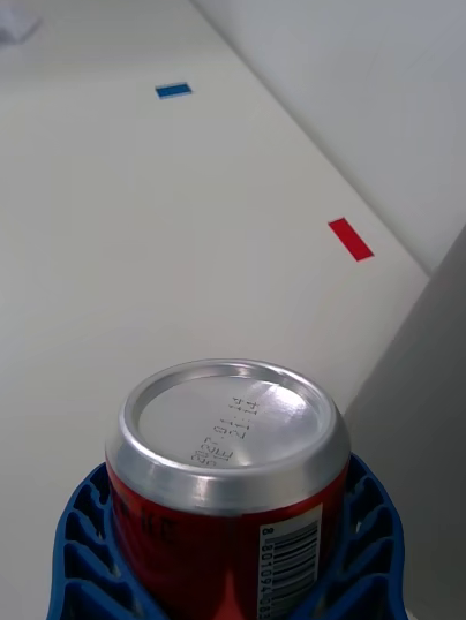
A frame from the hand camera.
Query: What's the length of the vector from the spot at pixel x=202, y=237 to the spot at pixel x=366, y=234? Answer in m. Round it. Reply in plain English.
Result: In the real scene, the spot at pixel x=202, y=237 and the spot at pixel x=366, y=234 are separated by 0.14 m, point to point.
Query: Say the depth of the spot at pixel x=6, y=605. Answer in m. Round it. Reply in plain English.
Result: Measured from the camera, the spot at pixel x=6, y=605 is 0.22 m away.
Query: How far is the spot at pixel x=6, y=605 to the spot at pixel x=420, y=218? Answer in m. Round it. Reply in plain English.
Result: The Euclidean distance from the spot at pixel x=6, y=605 to the spot at pixel x=420, y=218 measures 0.37 m.
